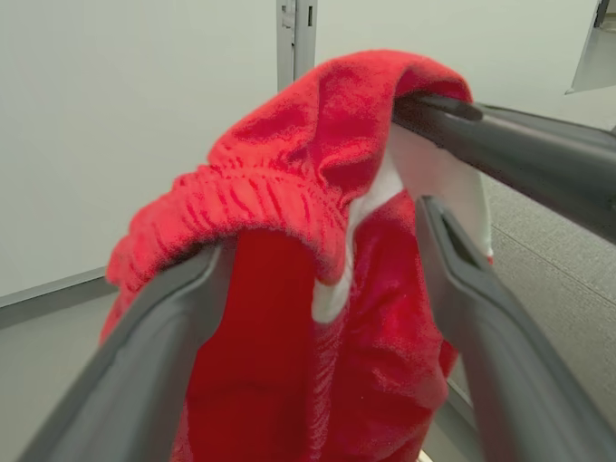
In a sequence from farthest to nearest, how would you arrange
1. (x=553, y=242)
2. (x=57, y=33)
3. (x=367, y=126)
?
(x=57, y=33)
(x=553, y=242)
(x=367, y=126)

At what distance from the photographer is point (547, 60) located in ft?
3.914

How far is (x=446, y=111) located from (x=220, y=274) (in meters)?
0.075

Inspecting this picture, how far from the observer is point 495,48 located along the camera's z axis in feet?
3.450

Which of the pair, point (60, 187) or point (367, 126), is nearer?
point (367, 126)

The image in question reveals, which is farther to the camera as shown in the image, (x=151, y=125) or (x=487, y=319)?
(x=151, y=125)

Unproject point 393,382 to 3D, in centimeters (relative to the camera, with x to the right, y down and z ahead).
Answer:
(2.5, 4.2, 12.9)

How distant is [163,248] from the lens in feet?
0.265

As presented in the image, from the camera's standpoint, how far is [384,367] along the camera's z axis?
0.421 ft

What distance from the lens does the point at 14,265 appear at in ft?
2.340

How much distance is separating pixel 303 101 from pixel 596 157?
0.076 metres

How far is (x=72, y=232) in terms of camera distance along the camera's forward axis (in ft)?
2.416

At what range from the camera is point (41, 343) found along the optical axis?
0.757m

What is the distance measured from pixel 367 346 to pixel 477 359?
56 millimetres

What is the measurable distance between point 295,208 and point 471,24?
1.075 metres

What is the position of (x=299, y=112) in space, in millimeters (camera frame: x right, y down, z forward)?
(-2, -25, 92)

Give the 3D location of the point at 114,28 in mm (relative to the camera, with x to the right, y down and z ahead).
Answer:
(-277, -291, 610)

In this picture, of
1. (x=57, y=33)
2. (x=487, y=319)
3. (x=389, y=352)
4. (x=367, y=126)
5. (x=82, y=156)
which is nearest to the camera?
(x=487, y=319)

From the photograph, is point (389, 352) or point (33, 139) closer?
point (389, 352)

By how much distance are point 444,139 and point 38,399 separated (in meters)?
0.754

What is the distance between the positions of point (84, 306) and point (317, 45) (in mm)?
643

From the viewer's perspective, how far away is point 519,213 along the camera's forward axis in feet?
1.616

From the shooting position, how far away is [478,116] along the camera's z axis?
0.377 ft
